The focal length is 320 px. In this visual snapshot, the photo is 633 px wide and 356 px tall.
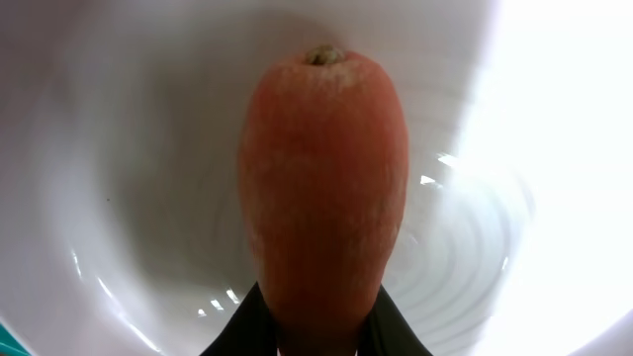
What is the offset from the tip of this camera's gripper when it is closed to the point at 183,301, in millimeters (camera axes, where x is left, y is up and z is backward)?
(43, -6, -9)

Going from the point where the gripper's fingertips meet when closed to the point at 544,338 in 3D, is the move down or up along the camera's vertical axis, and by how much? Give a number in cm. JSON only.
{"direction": "down", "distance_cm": 1.8}

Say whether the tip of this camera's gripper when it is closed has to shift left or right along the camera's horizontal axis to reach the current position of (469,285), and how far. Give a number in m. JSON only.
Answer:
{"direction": "right", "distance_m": 0.045}

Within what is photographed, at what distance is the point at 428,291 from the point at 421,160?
0.043 meters

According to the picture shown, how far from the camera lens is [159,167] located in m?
0.084

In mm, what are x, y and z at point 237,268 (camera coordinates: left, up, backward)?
(25, -28, -100)

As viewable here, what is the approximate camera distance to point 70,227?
8.2 cm

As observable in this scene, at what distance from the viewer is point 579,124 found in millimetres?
70

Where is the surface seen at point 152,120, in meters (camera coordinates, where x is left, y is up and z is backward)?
(0.040, 0.014, -0.077)

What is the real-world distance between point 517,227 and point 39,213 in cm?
12.0

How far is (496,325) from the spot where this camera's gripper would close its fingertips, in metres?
0.060

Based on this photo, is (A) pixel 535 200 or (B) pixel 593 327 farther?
(B) pixel 593 327

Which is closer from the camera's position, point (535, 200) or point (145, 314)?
point (535, 200)

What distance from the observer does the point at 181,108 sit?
77 millimetres

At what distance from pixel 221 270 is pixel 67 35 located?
71 millimetres

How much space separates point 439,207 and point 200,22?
7.1 centimetres

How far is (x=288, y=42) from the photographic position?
0.069 m

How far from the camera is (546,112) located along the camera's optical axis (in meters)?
0.069

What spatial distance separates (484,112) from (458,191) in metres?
0.021

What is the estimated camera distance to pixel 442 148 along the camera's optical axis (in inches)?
3.00

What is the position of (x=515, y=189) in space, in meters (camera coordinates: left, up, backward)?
(-0.048, -0.002, -0.078)

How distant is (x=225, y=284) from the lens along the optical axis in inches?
4.08

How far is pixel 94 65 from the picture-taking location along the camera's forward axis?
70mm

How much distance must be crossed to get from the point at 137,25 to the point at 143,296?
77 millimetres
